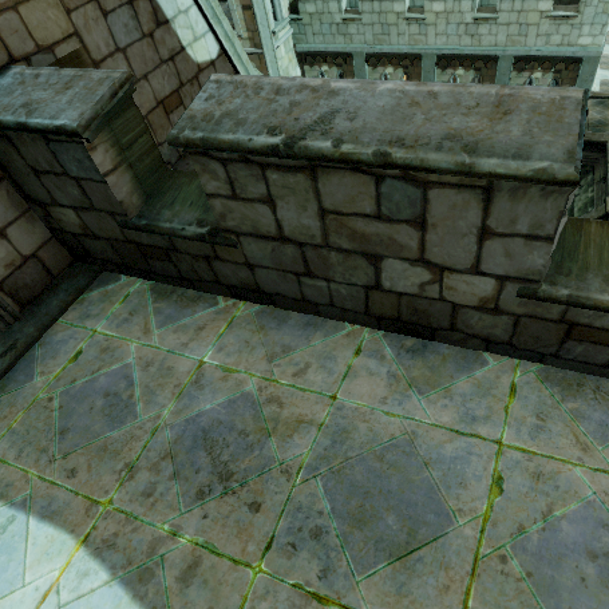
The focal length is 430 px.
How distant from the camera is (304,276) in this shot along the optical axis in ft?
11.2

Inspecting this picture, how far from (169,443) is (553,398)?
2.80 meters

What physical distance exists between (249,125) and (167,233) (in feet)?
4.36

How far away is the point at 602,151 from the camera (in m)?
18.2

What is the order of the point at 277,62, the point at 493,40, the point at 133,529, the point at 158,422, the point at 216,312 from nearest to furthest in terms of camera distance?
the point at 133,529, the point at 158,422, the point at 216,312, the point at 493,40, the point at 277,62

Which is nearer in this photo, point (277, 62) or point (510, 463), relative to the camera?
point (510, 463)

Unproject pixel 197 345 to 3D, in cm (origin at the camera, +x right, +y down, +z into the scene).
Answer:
(-90, 36, 381)

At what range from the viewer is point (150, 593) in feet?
8.59

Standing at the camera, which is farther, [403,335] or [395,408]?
[403,335]

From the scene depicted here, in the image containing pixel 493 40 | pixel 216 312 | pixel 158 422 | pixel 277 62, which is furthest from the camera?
pixel 277 62

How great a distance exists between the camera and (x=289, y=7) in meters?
19.6

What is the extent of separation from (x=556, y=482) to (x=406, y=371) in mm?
1226

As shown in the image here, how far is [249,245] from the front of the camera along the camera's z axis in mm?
3389

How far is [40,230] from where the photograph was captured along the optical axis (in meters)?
4.43

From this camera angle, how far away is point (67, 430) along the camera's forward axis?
350 cm

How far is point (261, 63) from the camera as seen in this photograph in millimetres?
19392

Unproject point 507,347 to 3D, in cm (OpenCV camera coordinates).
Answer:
(154, 32, 307)

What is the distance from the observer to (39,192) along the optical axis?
4.02 meters

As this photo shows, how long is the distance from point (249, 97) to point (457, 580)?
3.18 meters

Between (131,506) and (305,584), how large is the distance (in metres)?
1.30

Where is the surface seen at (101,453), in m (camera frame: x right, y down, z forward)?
(-1.47, 1.10, 3.31)

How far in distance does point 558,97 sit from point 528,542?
2.51 meters

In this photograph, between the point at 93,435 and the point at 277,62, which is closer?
the point at 93,435
